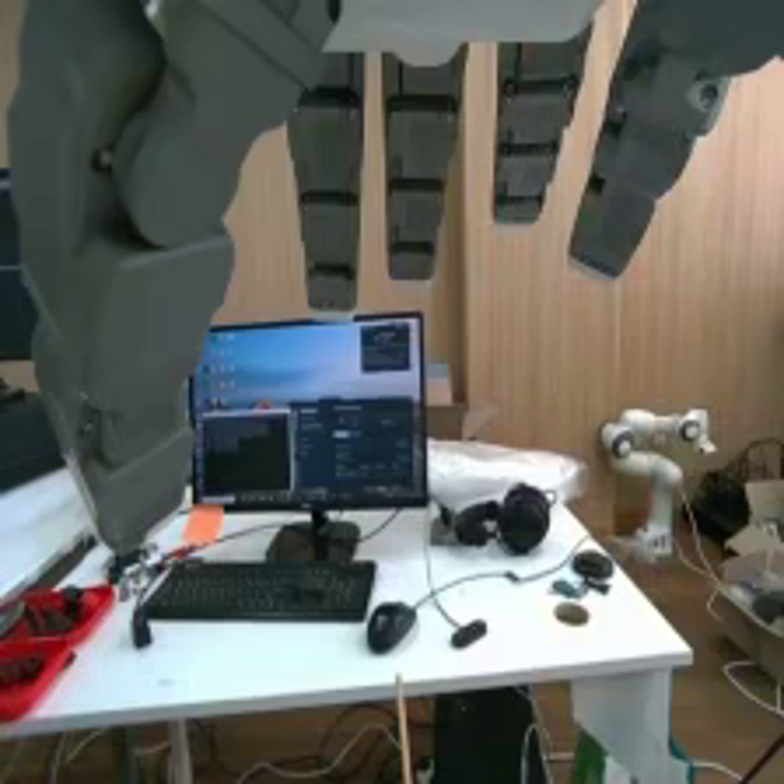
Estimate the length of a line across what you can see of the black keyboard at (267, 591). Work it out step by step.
Actual size ≈ 42.2 cm
Edge pixels: (159, 589), (369, 594)
Size in pixels = √((369 - 159)² + (594 - 589)²) = 210 px
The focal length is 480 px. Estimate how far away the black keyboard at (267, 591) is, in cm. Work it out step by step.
Distance = focal length × actual size / size in pixels = 480 × 42.2 / 210 = 96.5 cm
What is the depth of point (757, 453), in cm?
274.8
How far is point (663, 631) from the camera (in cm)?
77.5
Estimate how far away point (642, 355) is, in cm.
263.6
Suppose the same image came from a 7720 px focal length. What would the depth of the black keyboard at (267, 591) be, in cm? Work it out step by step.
Distance = focal length × actual size / size in pixels = 7720 × 42.2 / 210 = 1551.4 cm
